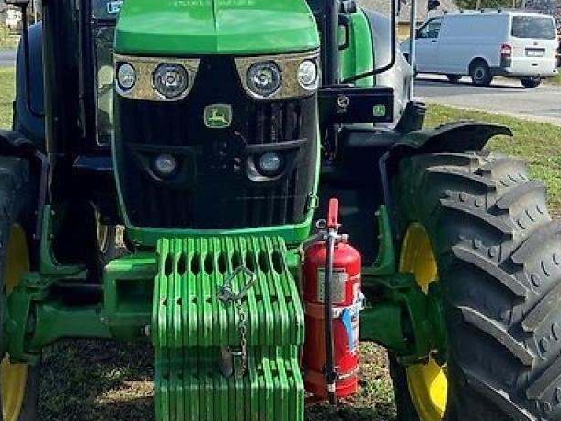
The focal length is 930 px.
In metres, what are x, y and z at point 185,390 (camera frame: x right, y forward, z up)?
(-0.28, 2.75, -0.52)

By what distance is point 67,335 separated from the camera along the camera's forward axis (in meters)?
3.30

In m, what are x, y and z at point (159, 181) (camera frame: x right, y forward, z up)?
(-0.42, 3.19, 0.10)

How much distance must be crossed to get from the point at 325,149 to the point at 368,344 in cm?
138

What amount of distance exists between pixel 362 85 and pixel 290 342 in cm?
228

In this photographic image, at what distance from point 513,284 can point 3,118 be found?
1258 centimetres

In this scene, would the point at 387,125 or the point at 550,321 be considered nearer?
the point at 550,321

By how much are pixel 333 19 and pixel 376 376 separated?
5.59ft

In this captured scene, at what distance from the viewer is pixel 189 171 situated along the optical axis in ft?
10.4

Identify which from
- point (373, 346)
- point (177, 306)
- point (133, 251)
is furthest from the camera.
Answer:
point (373, 346)

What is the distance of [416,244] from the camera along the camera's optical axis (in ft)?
12.4

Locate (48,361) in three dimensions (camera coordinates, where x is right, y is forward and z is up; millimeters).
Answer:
(-1166, 4628, -757)

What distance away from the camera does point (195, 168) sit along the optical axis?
3.15 m

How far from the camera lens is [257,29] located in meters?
3.05

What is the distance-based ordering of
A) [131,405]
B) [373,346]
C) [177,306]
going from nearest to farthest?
[177,306]
[131,405]
[373,346]

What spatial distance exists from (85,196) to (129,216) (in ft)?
2.50

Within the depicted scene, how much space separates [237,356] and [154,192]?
2.42 ft

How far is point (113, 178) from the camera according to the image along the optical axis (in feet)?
12.5

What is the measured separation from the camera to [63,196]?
3895mm

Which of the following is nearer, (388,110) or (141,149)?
(141,149)

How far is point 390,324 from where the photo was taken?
3.38 metres

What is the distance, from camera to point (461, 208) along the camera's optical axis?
10.6 ft

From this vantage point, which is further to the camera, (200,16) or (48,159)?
(48,159)
